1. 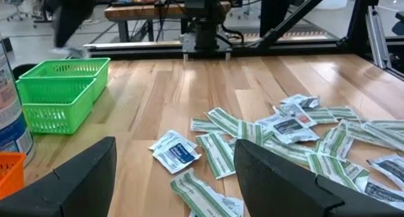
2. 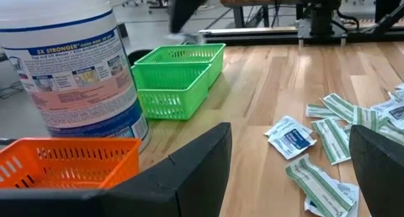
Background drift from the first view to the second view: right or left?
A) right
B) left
A
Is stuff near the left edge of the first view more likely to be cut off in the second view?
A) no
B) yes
A
